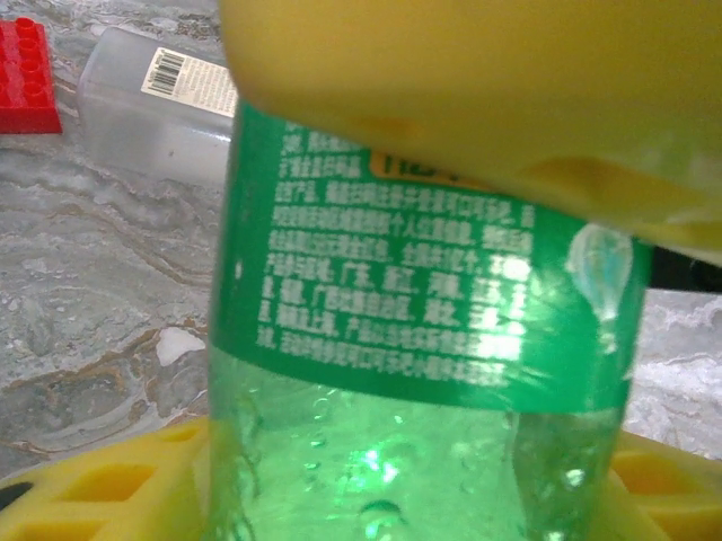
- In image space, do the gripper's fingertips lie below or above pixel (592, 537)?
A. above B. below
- A.
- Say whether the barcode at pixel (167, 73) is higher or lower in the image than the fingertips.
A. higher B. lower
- A.
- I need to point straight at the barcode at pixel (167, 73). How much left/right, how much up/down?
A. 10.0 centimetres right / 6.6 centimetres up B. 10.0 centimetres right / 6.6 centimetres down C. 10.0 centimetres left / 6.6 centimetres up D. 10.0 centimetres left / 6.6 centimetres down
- C.
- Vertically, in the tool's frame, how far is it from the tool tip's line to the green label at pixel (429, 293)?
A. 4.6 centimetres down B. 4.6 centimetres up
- B.
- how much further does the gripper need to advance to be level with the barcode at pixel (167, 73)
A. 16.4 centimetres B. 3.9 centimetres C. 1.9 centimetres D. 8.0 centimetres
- A.
